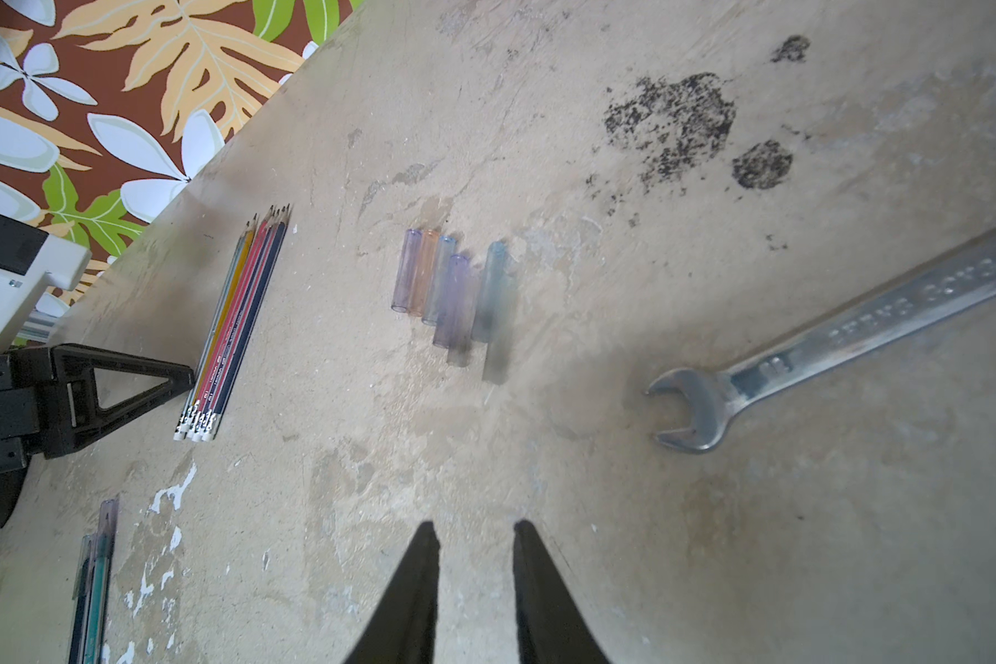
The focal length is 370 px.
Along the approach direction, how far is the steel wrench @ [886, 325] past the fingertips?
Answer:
35 mm
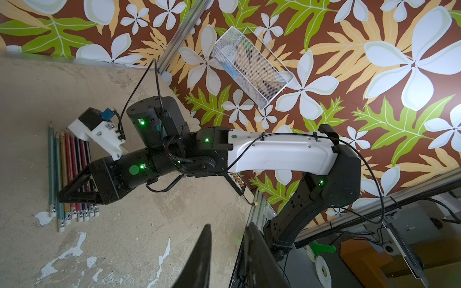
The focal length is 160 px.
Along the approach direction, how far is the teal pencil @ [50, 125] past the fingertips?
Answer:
246 mm
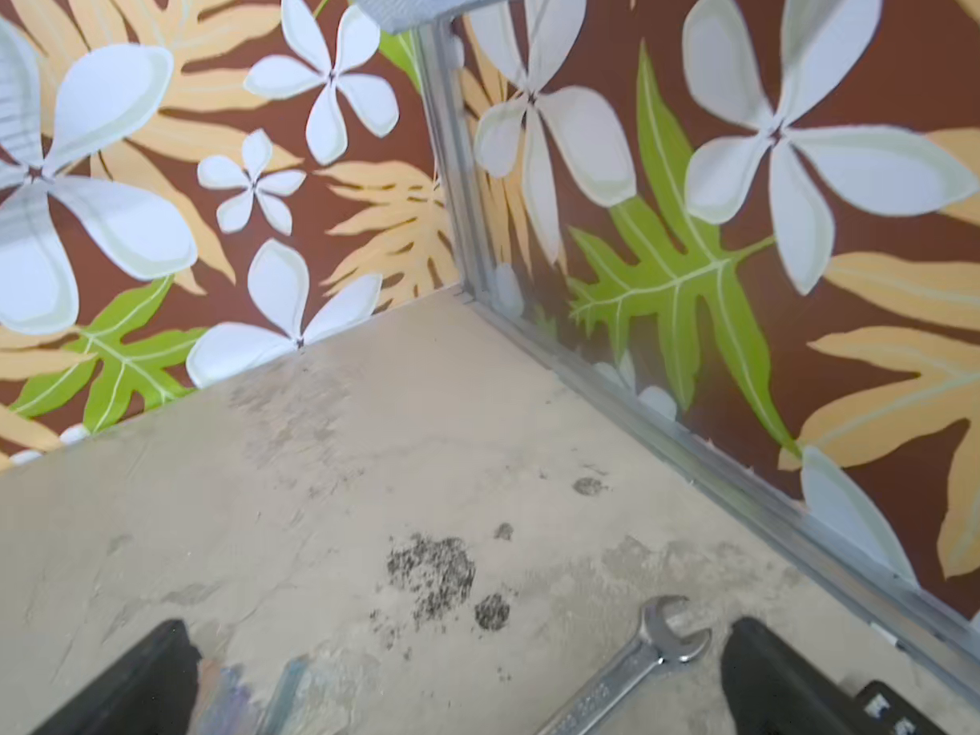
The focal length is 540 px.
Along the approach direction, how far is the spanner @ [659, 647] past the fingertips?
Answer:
99 mm
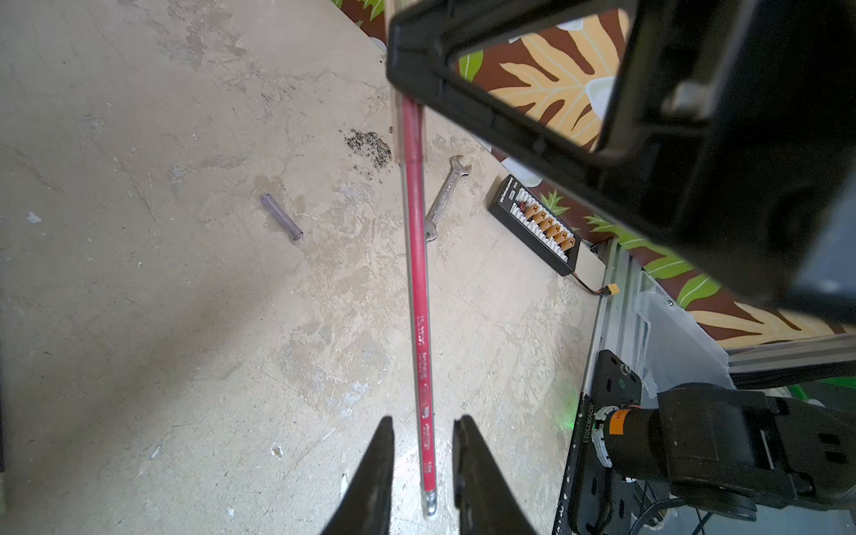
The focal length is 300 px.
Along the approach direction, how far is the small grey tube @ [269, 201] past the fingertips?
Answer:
207 mm
